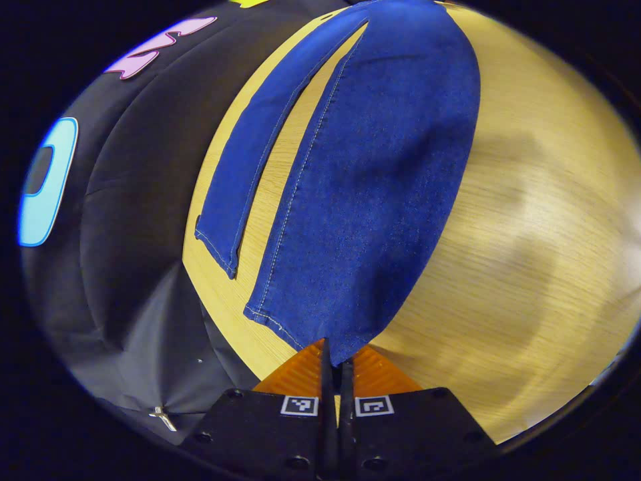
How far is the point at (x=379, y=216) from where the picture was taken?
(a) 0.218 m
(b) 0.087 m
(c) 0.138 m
c
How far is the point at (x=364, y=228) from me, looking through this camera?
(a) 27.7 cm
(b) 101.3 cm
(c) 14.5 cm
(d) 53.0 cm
c
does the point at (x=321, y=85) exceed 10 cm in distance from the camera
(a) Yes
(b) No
a
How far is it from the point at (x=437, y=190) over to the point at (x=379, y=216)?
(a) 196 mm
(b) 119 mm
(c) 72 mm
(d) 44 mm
d
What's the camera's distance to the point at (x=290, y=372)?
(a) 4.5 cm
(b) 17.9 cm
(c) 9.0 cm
c
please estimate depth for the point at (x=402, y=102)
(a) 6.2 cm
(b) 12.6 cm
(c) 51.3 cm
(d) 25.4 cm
b
